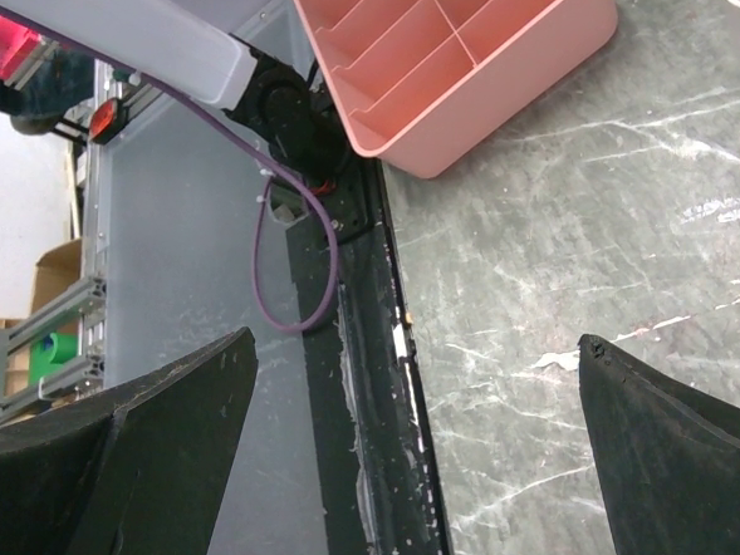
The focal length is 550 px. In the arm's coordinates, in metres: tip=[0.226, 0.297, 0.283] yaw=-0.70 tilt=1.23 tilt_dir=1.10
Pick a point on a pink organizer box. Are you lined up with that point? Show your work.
Pink organizer box: pixel (441, 50)
Where the gripper would land if lowered vertically: (645, 402)
Offset right in the image ≈ -0.116 m
Offset up in the image ≈ 0.284 m
Image right, in the arm's axes = (cos(yaw), sin(yaw)) = (cos(-0.70), sin(-0.70)) = (0.765, -0.644)
Image up, in the arm's axes = (-sin(yaw), cos(yaw)) = (0.644, 0.765)
Move = offset right * image right + offset up * image up = -0.116 * (0.765, -0.644) + 0.284 * (0.644, 0.765) = (0.094, 0.292) m
New position = tip + move = (0.226, 0.297) + (0.094, 0.292) = (0.320, 0.589) m
Distance to move = sqrt(0.094^2 + 0.292^2) = 0.307 m
Lined up (within 0.02 m)? 0.307 >= 0.02, so no
